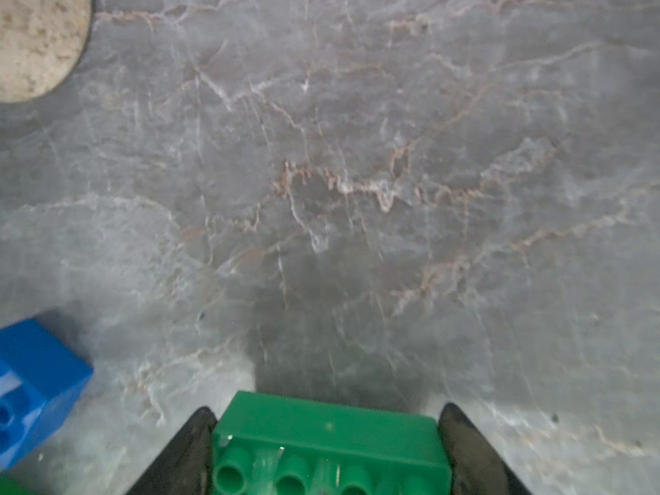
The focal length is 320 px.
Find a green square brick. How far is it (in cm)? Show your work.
Position in the image: (311, 463)
Endpoints: (212, 459), (447, 459)
Apparent size = 447 - 212 = 235 px
Physical size ≈ 6.0 cm
Distance from the camera = focal length × physical size / apparent size = 320 × 6.0 / 235 = 8.2 cm
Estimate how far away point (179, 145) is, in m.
0.108
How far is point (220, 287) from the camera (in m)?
0.113
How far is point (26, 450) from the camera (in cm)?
11.4
